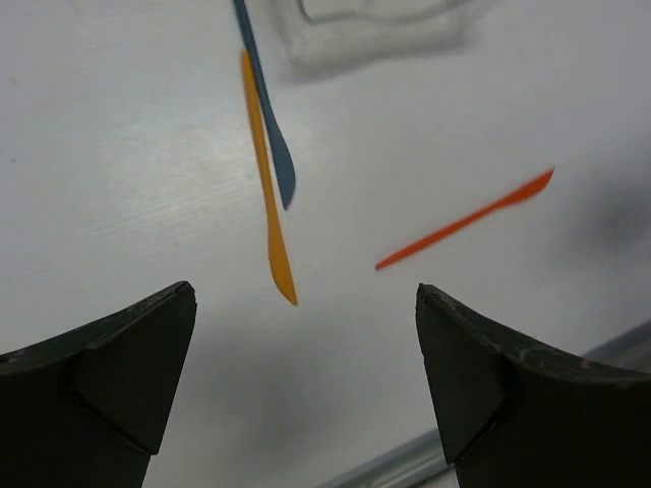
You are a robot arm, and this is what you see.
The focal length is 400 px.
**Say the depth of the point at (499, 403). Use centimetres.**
7.8 centimetres.

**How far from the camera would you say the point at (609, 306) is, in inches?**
14.4 inches.

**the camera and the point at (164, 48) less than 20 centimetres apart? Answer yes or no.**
No.

